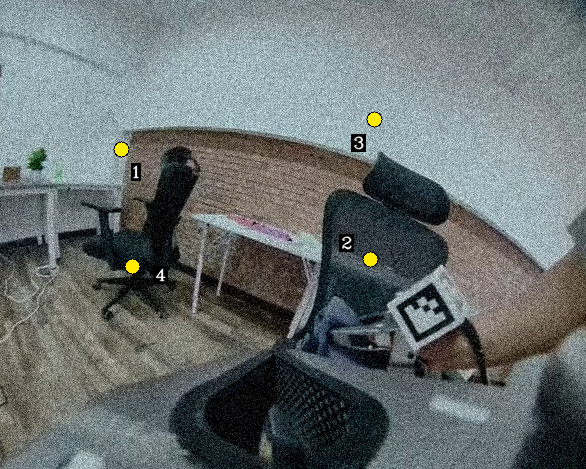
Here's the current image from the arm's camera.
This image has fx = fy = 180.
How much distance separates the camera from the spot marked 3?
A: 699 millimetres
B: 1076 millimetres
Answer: B
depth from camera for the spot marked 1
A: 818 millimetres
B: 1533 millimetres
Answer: B
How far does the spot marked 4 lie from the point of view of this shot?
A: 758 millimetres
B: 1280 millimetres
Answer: A
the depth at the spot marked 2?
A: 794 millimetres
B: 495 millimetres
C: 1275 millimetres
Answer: B
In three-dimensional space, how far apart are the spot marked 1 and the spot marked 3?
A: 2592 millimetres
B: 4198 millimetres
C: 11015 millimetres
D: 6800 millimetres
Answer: A
